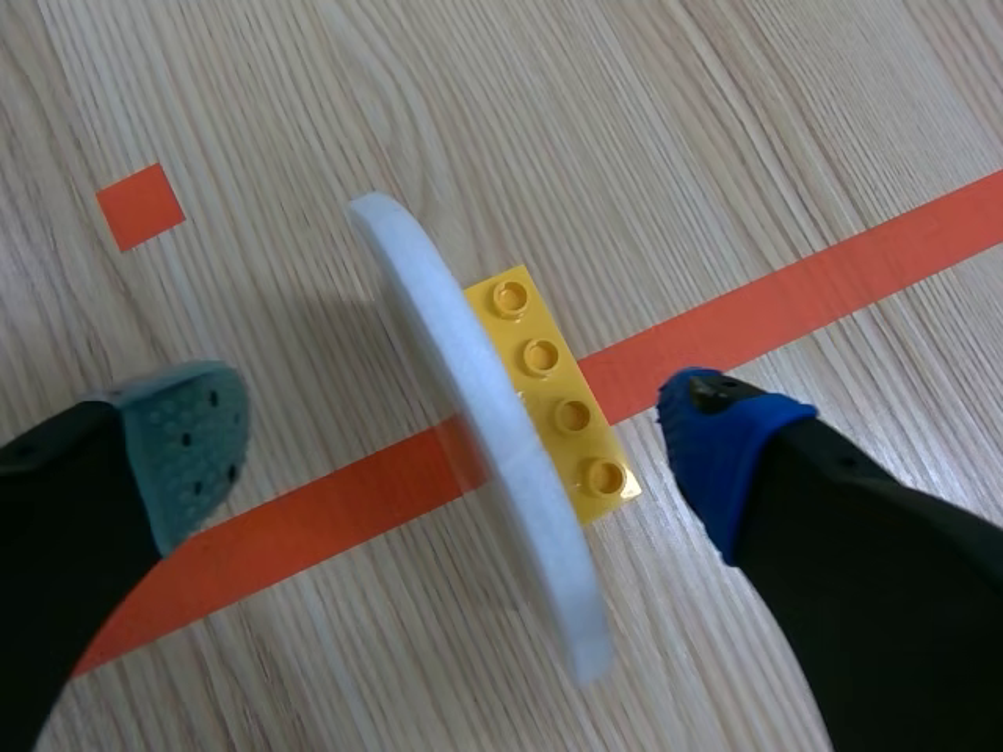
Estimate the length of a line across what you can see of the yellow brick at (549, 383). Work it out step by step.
Physical size ≈ 6.3 cm
Opposite edges: (495, 276), (613, 510)
Apparent size = sqrt((613 - 495)^2 + (510 - 276)^2) = 262 px
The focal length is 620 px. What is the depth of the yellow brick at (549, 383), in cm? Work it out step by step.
Depth = focal length * physical size / apparent size = 620 * 6.3 / 262 = 14.9 cm
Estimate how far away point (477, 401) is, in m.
0.079
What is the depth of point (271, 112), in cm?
18.3
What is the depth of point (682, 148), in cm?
18.5
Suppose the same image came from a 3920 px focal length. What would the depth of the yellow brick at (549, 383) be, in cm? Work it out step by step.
Depth = focal length * physical size / apparent size = 3920 * 6.3 / 262 = 94.3 cm
